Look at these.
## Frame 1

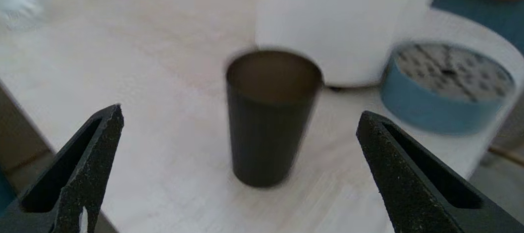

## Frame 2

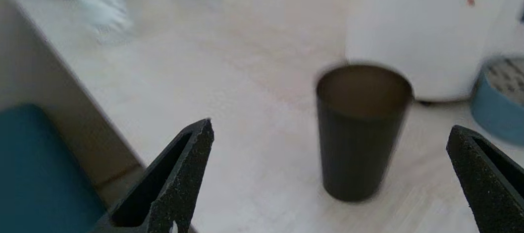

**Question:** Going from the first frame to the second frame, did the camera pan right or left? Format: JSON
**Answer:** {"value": "left"}

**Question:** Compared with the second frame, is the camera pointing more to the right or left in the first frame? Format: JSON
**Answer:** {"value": "right"}

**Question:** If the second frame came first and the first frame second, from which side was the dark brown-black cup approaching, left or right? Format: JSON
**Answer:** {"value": "right"}

